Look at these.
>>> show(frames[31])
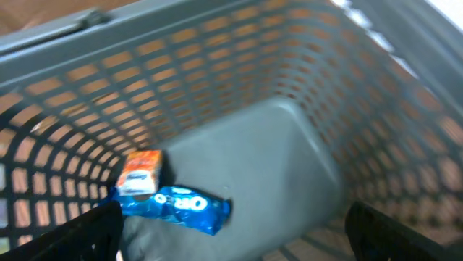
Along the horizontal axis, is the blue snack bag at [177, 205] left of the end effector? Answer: yes
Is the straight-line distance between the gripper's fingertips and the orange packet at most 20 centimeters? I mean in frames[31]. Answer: no
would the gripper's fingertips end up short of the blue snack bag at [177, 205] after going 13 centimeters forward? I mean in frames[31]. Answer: yes
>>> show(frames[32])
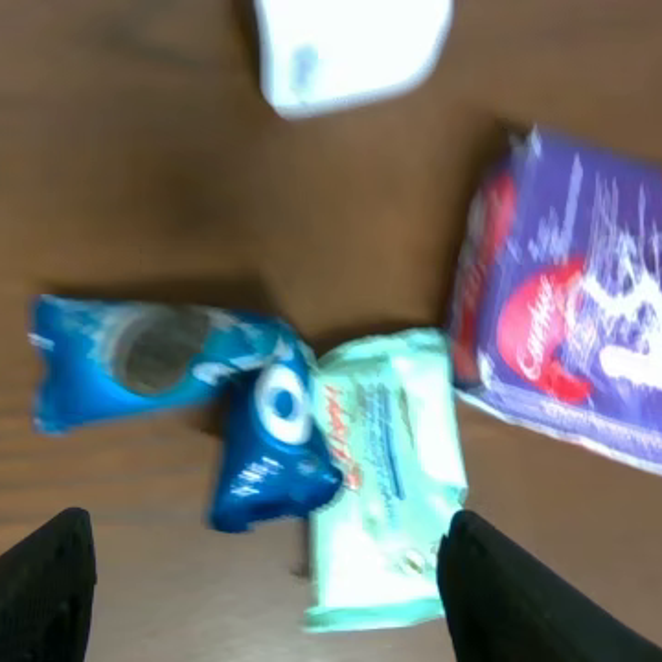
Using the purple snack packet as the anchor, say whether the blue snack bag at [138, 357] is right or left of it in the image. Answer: left
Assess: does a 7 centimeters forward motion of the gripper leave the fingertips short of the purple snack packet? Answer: yes
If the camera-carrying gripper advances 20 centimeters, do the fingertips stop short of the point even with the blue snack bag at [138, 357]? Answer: no
